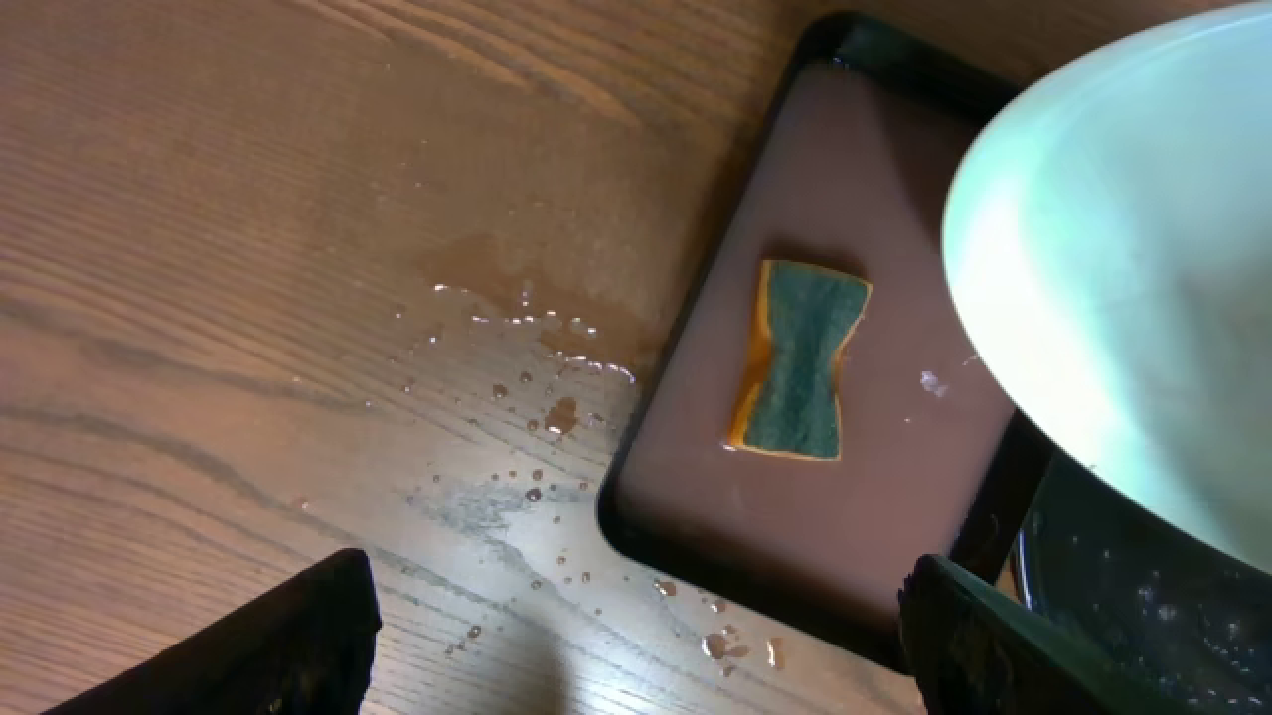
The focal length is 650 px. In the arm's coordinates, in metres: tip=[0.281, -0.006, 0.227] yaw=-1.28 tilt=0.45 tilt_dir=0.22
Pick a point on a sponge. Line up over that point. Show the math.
Sponge: pixel (809, 300)
Where the gripper would land: (622, 418)
Error right in the picture ≈ 0.087 m
Error up in the picture ≈ 0.061 m
Picture right, in the arm's axes = (cos(yaw), sin(yaw)) = (cos(-1.28), sin(-1.28)) = (0.287, -0.958)
Picture up, in the arm's axes = (-sin(yaw), cos(yaw)) = (0.958, 0.287)
Move = error right · picture right + error up · picture up = 0.087 · (0.287, -0.958) + 0.061 · (0.958, 0.287) = (0.083, -0.066) m
Target = tip + move = (0.281, -0.006) + (0.083, -0.066) = (0.364, -0.072) m
Distance to move = √(0.083² + (-0.066)²) = 0.106 m
Lined up already (within 0.02 m)? 0.106 ≥ 0.02, so no
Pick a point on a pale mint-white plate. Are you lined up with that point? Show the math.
Pale mint-white plate: pixel (1110, 205)
Where the gripper would land: (622, 418)
Error right in the picture ≈ 0.133 m
Error up in the picture ≈ 0.077 m
Picture right, in the arm's axes = (cos(yaw), sin(yaw)) = (cos(-1.28), sin(-1.28)) = (0.287, -0.958)
Picture up, in the arm's axes = (-sin(yaw), cos(yaw)) = (0.958, 0.287)
Move = error right · picture right + error up · picture up = 0.133 · (0.287, -0.958) + 0.077 · (0.958, 0.287) = (0.112, -0.105) m
Target = tip + move = (0.281, -0.006) + (0.112, -0.105) = (0.393, -0.111) m
Distance to move = √(0.112² + (-0.105)²) = 0.154 m
Lined up (within 0.02 m)? 0.154 ≥ 0.02, so no
